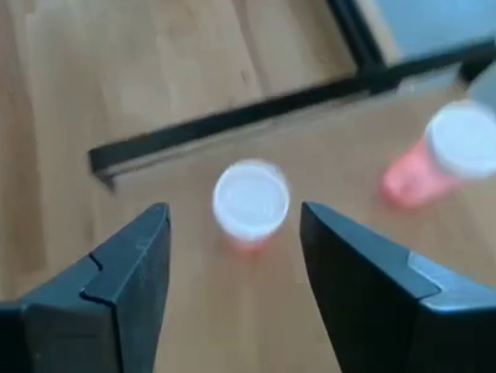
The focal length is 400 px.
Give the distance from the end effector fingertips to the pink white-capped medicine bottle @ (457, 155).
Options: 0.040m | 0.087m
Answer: 0.087m
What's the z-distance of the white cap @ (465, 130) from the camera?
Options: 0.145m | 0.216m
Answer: 0.145m
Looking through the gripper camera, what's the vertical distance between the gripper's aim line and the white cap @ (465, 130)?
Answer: up: 0.011m
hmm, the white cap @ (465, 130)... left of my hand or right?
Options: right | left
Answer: right
